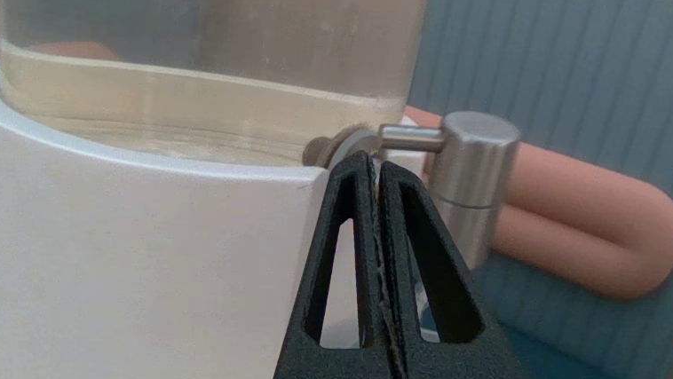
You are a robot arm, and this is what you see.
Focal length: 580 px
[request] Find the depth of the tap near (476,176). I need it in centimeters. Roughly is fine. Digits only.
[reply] 19
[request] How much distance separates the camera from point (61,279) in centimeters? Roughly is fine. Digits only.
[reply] 21
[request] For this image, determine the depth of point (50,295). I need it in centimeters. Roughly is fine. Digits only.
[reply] 22
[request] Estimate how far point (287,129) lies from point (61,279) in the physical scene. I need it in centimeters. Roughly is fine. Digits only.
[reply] 10
